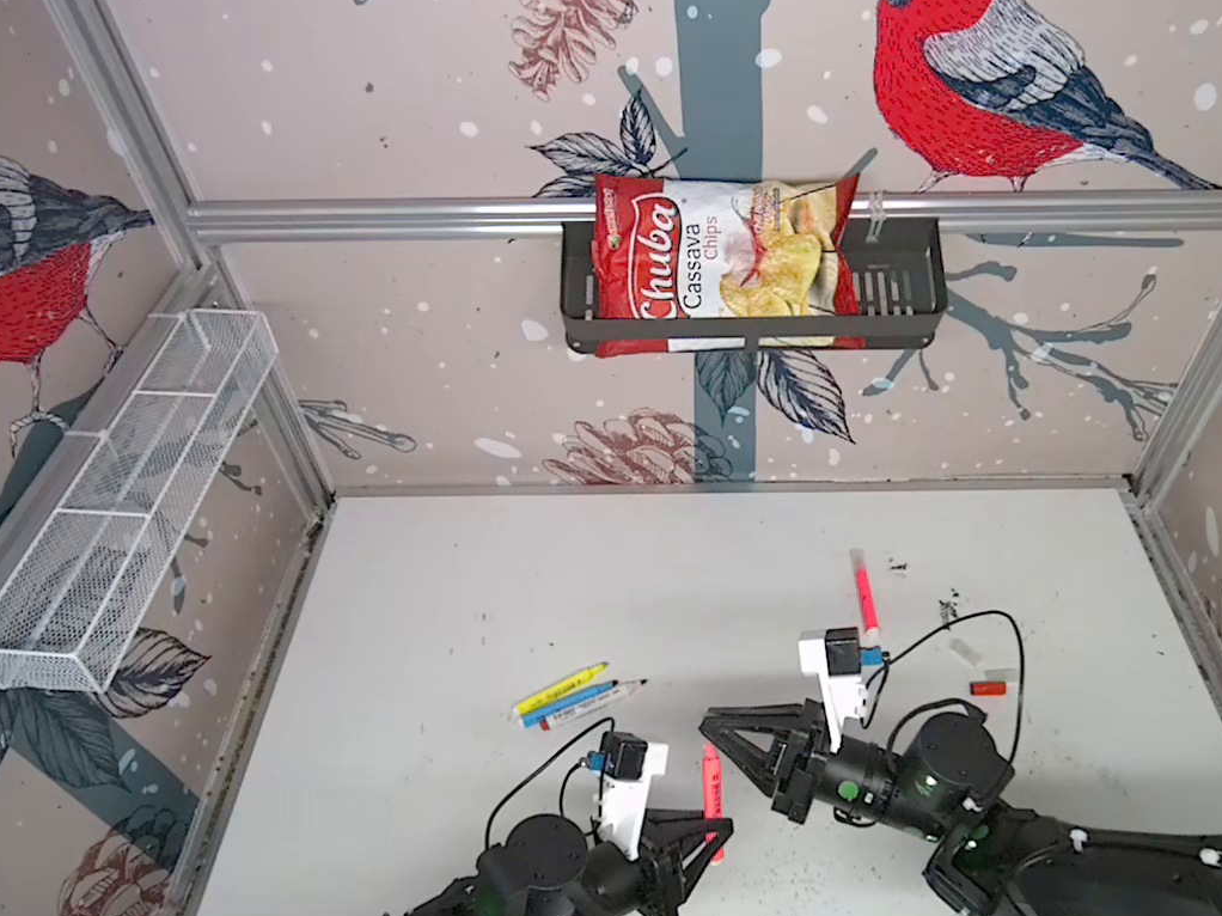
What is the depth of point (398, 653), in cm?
106.4
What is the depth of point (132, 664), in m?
0.882
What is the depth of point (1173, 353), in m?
1.115
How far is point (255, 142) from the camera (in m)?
0.904
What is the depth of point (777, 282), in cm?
89.1
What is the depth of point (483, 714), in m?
1.003
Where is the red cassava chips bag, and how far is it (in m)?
(667, 248), 0.891 m
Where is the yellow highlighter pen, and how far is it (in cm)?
(570, 682), 102.2 cm
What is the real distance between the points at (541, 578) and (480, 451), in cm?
22.5
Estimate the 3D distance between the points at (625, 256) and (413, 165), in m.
0.258
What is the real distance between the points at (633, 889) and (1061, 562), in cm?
78.3
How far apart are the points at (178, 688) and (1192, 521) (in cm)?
128.0
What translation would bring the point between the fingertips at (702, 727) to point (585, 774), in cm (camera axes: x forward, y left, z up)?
-5.7, 9.1, -2.5
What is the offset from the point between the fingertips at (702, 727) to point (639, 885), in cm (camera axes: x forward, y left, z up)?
-5.3, 5.0, -11.1
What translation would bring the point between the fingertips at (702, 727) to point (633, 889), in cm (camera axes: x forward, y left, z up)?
-5.5, 5.4, -11.4
